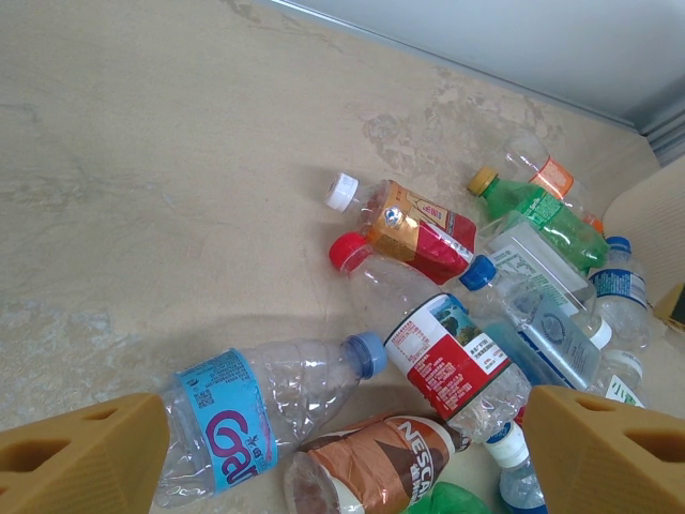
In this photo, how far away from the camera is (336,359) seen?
27.5 cm

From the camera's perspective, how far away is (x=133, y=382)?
0.828 ft

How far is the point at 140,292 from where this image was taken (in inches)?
10.84

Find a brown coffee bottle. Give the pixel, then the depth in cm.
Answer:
(375, 460), 24.0 cm

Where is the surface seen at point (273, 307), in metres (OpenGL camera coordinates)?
(-0.048, -0.040, -0.313)

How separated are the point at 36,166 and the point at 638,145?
2.998 ft

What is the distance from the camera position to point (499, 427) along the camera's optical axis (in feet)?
0.84

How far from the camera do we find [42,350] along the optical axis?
238mm

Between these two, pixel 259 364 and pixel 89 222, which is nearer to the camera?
pixel 259 364

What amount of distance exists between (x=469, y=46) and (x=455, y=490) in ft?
2.08

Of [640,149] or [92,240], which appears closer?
[92,240]

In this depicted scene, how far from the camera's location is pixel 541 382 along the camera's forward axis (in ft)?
1.17

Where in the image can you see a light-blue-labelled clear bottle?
[230, 418]

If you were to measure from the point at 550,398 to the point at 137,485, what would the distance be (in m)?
0.08

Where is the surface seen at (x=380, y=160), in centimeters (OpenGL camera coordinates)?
(4.4, 9.7, -43.2)

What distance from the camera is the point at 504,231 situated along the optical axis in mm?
402

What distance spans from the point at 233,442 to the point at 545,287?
12.21 inches

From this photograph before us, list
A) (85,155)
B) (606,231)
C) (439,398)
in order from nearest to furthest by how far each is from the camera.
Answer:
1. (439,398)
2. (85,155)
3. (606,231)

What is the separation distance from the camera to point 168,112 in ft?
1.12
